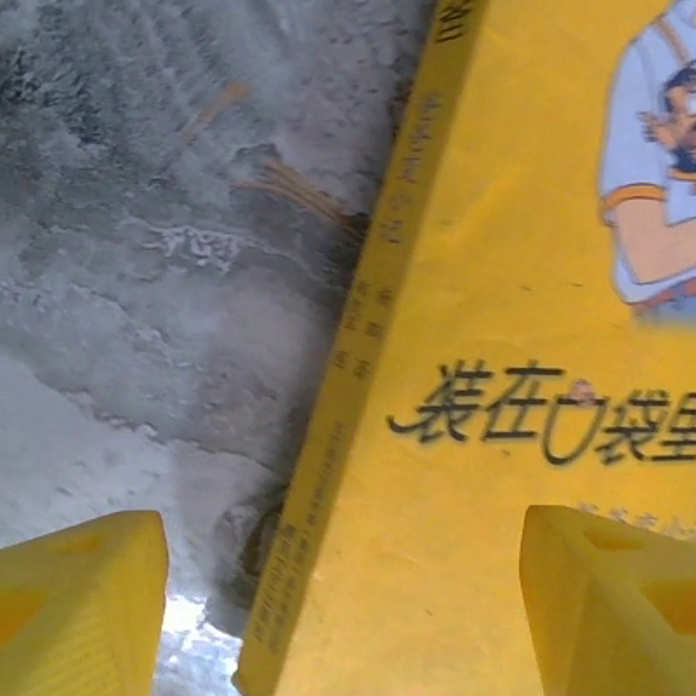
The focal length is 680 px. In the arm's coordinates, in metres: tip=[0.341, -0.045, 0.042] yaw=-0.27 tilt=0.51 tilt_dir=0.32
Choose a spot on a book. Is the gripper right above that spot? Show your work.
Book: pixel (610, 315)
Going straight down, the gripper lands at: (296, 494)
Error right in the image ≈ 0.060 m
Error up in the image ≈ 0.025 m
Image right, in the arm's axes = (cos(yaw), sin(yaw)) = (cos(-0.27), sin(-0.27)) = (0.964, -0.267)
Image up, in the arm's axes = (-sin(yaw), cos(yaw)) = (0.267, 0.964)
Move = error right × image right + error up × image up = 0.060 × (0.964, -0.267) + 0.025 × (0.267, 0.964) = (0.065, 0.008) m
New position = tip + move = (0.341, -0.045) + (0.065, 0.008) = (0.406, -0.037) m
Length of the move = √(0.065² + 0.008²) = 0.065 m
Lined up (within 0.02 m)? 0.065 ≥ 0.02, so no
